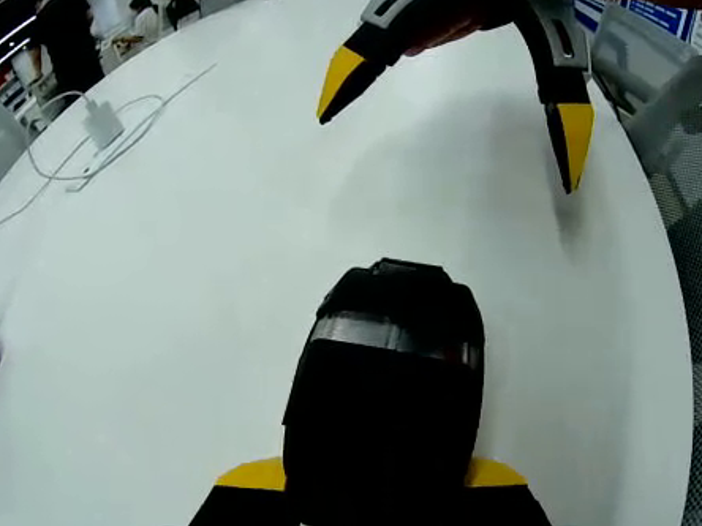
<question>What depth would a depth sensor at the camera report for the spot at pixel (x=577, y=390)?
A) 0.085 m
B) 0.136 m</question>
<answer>B)</answer>
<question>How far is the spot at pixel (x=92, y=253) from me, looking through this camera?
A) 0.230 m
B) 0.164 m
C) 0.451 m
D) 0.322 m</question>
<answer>A)</answer>
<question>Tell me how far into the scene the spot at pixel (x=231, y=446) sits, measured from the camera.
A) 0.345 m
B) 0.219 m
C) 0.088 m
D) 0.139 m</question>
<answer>D)</answer>
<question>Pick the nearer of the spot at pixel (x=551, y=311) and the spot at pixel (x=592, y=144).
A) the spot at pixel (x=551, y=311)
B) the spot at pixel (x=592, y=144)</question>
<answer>A)</answer>
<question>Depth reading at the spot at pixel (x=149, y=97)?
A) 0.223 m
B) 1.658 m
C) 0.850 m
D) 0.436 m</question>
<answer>D)</answer>
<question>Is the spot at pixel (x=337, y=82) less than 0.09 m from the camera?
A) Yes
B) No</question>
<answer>B)</answer>
